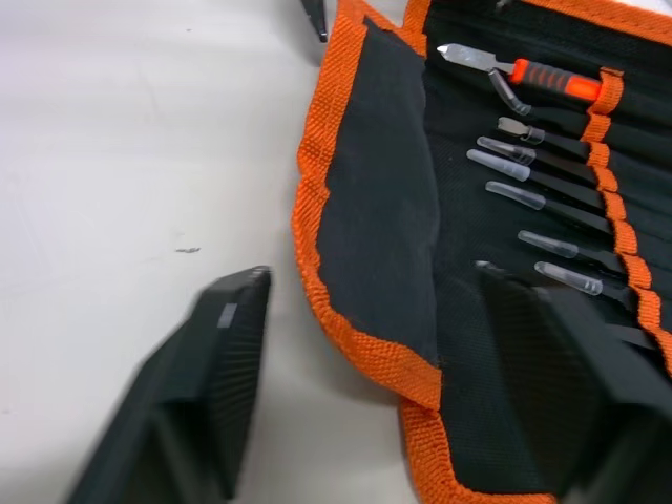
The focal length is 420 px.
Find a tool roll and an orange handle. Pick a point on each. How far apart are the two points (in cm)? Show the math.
Tool roll: pixel (397, 215), depth ≈ 13.1 cm
Orange handle: pixel (559, 81), depth ≈ 17.1 cm
Gap in the image plane ≈ 9.4 cm
Depth gap = 17.1 − 13.1 = 4.0 cm
Straight-line distance = √(gap in the image plane² + depth gap²) = √(9.4² + 4.0²) = 10.2 cm
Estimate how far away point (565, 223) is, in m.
0.160
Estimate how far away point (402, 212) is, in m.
0.133
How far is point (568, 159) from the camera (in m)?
0.172
